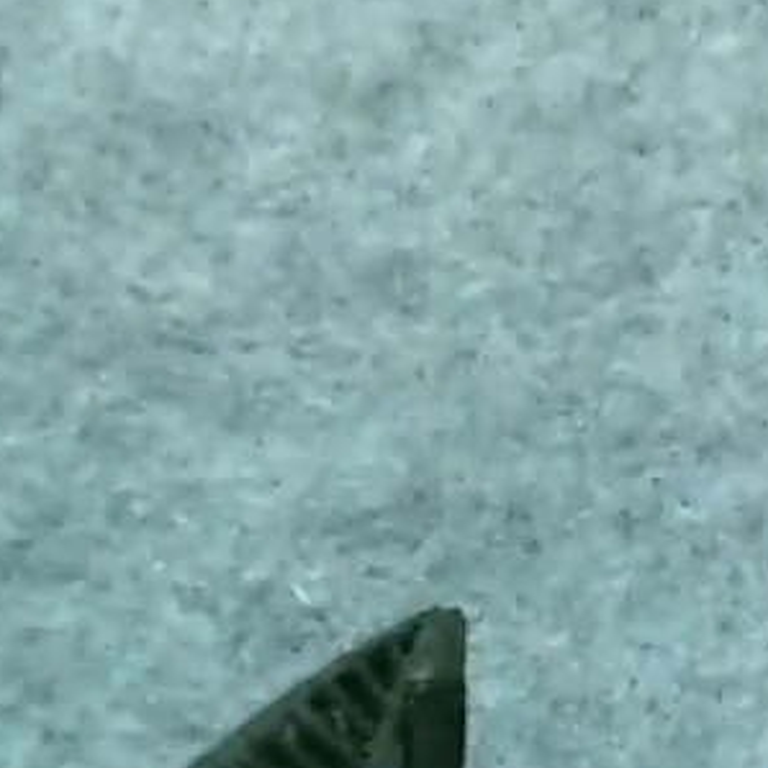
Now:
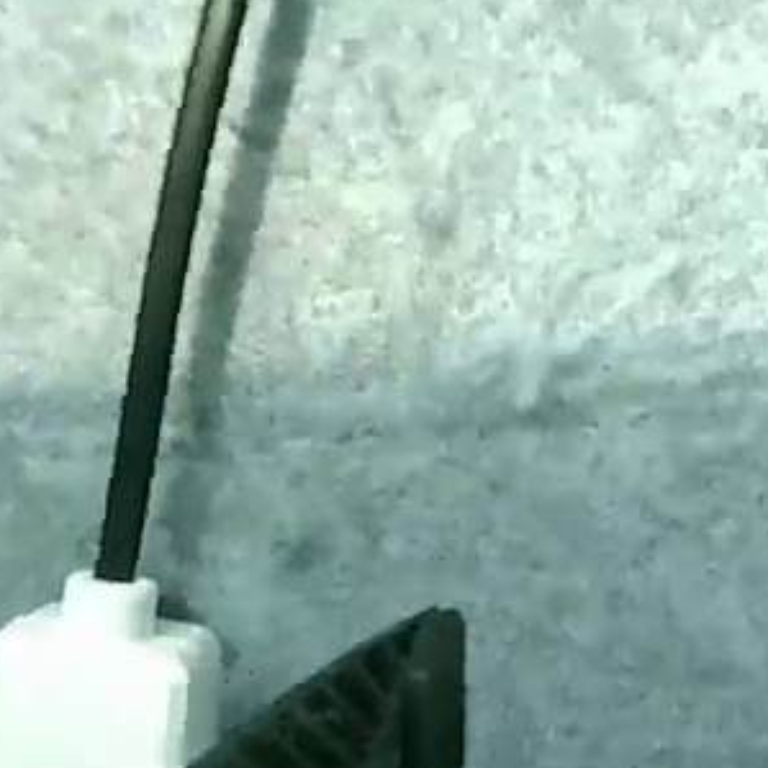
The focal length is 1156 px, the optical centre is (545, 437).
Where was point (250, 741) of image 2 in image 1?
on the gripper
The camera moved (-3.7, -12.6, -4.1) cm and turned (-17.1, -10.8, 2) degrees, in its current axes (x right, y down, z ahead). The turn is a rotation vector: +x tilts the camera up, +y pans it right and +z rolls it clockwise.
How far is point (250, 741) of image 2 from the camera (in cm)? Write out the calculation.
In image 1: it moves with the camera, so can't triangulate
Depth ≈ 10.2 cm
